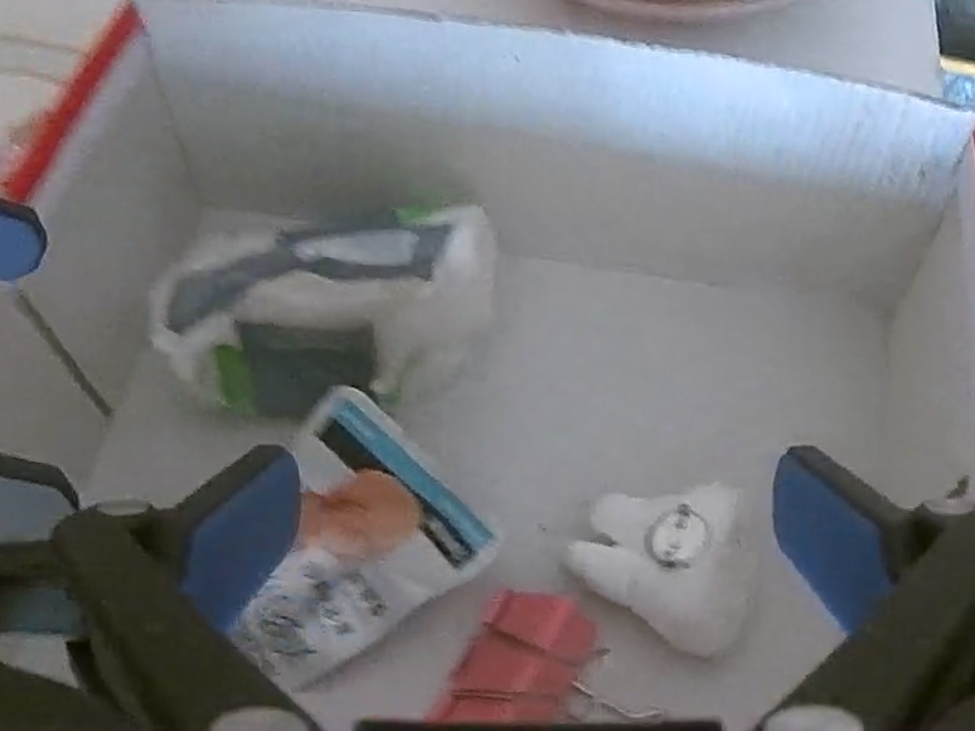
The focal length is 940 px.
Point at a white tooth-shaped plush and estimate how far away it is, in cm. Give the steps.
Pixel: (675, 562)
Edge pixels: (637, 613), (723, 485)
Size in the image = sqrt((723 - 637)^2 + (613 - 485)^2) = 154 px
Physical size ≈ 4.6 cm
Distance = focal length * physical size / size in the image = 940 * 4.6 / 154 = 28.1 cm
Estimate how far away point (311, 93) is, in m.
0.309
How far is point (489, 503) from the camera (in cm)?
29.8
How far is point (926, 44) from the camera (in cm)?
43.8
